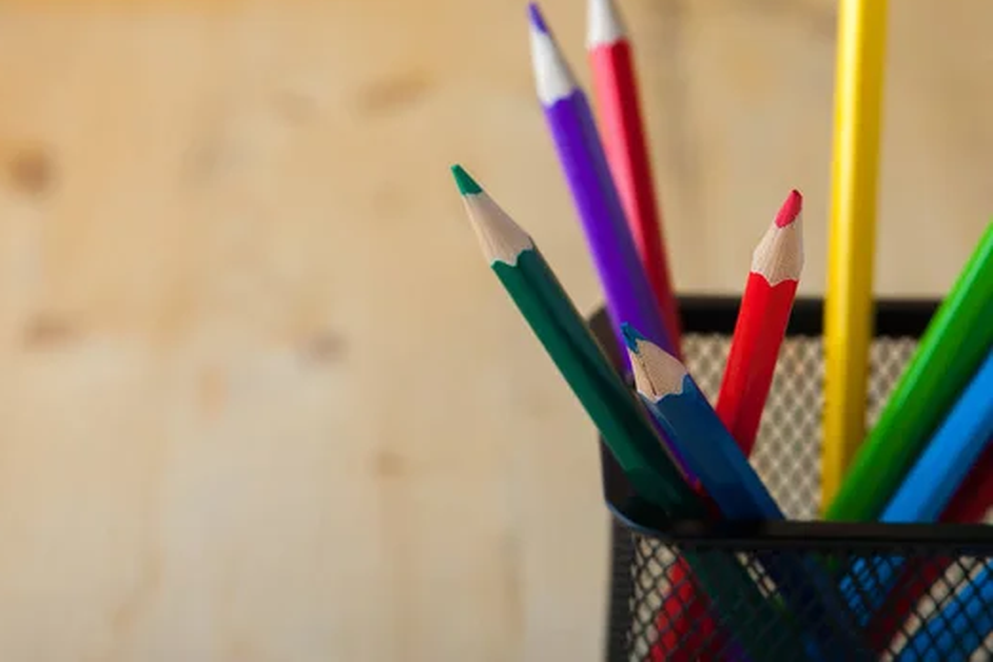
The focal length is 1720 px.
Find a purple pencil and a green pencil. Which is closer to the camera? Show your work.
Purple pencil: pixel (594, 191), depth: about 28.0 cm
Green pencil: pixel (575, 349), depth: about 25.1 cm
Compare the depths: 25.1 < 28.0
Closer: green pencil
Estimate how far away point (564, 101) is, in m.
0.277
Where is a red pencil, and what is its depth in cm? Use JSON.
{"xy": [626, 137], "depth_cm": 30.1}
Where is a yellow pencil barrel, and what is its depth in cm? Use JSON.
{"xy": [853, 229], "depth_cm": 29.6}
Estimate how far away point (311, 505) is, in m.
0.390
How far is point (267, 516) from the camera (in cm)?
38.9
